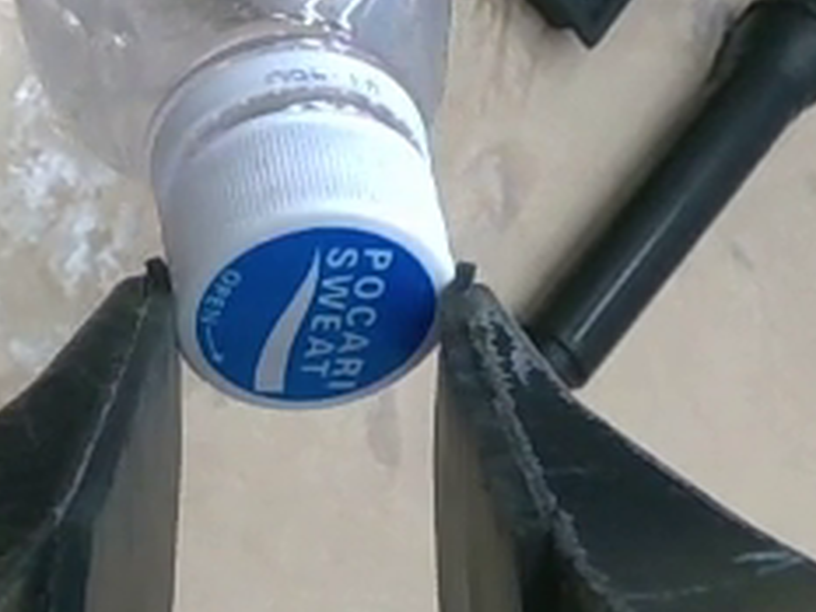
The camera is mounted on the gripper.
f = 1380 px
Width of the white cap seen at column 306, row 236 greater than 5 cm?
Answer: No
